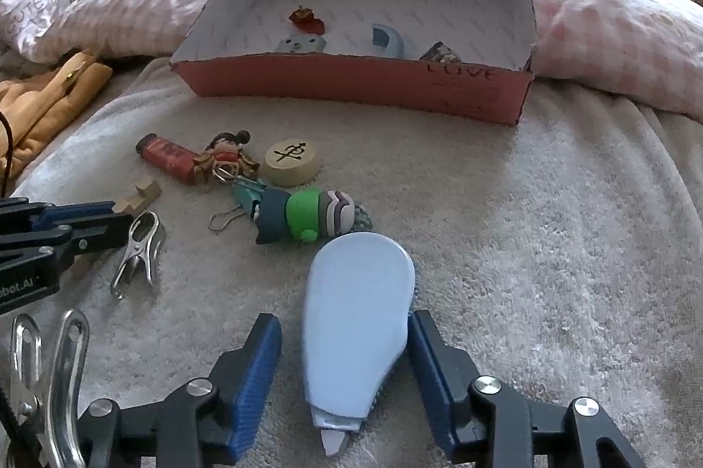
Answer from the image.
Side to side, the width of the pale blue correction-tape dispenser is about 0.034 meters.
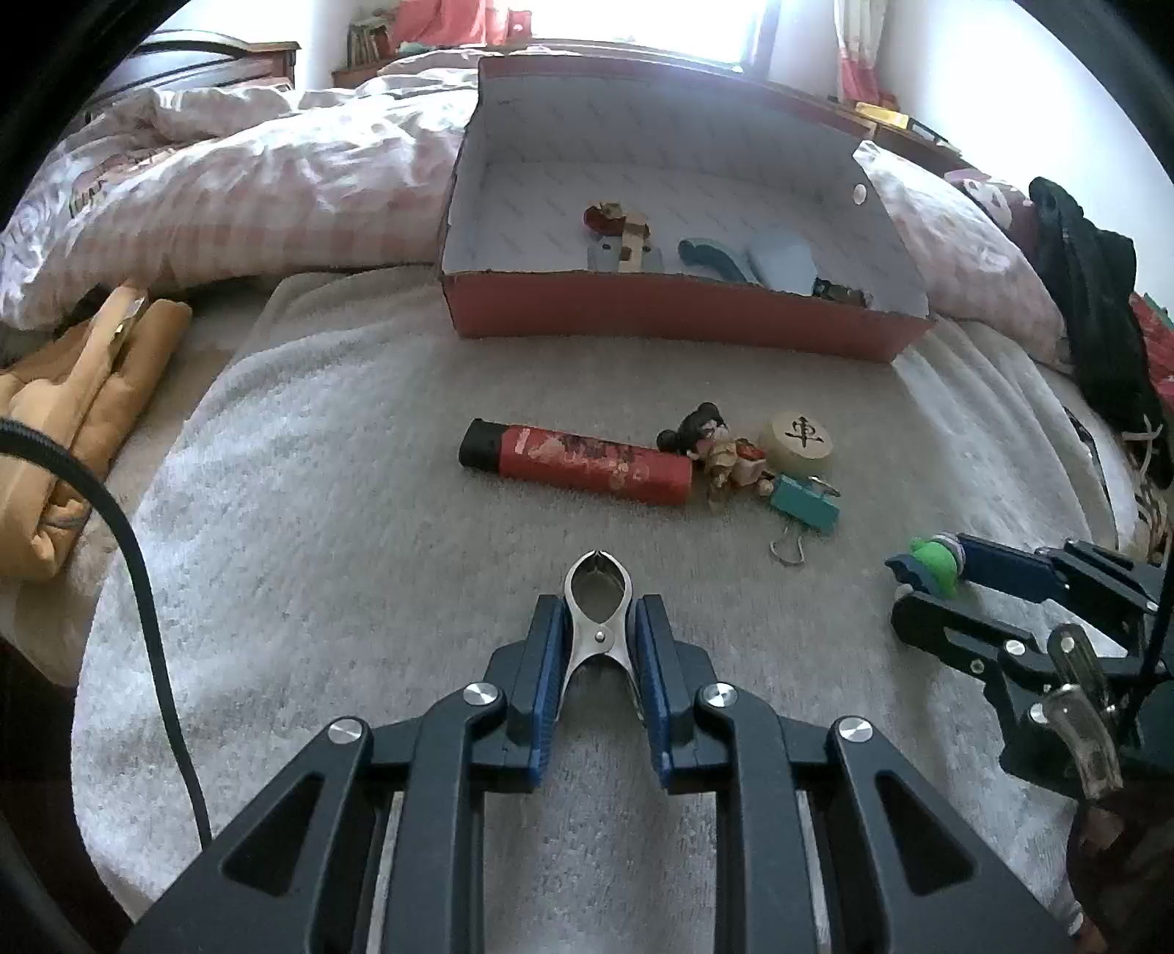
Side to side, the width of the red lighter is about 0.019 meters.
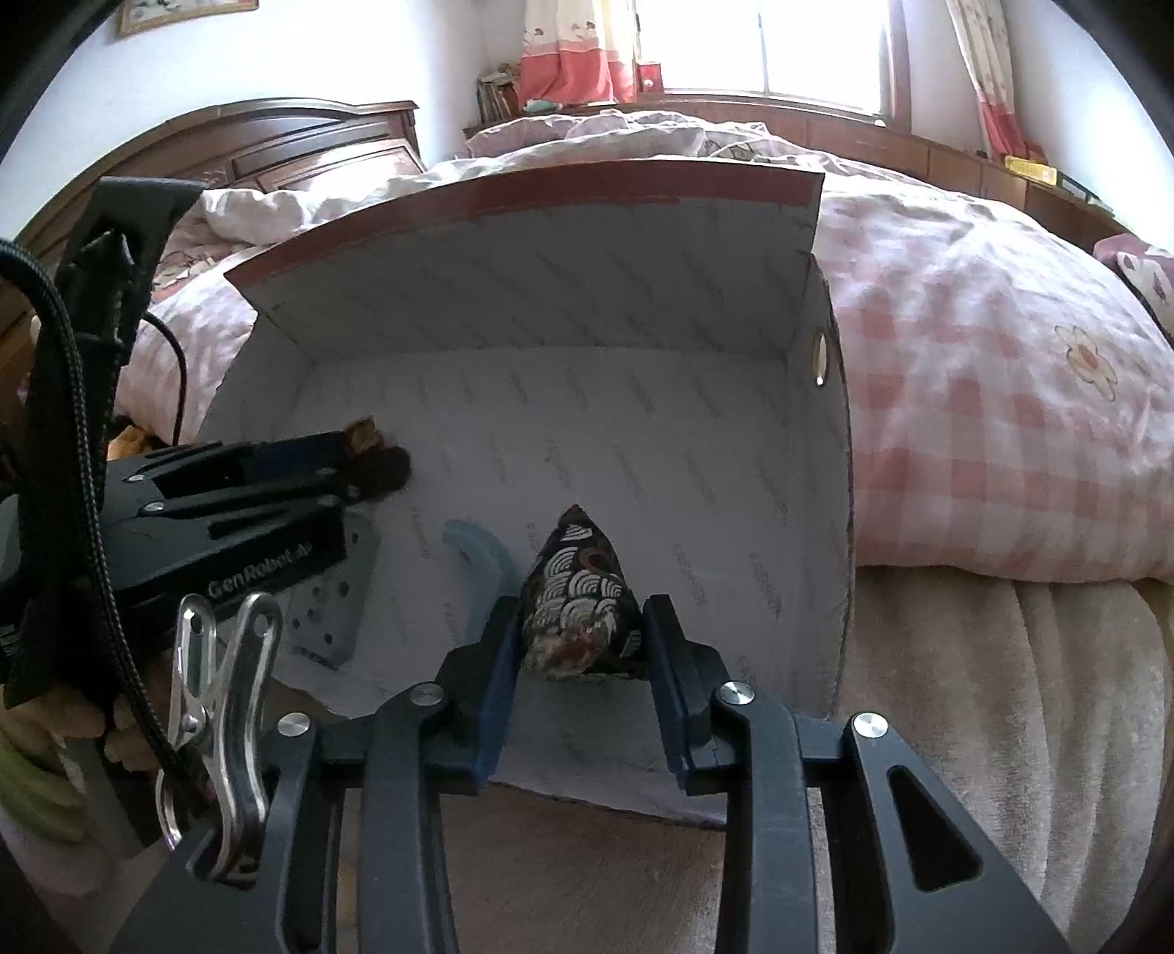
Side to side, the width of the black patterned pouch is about 0.029 meters.
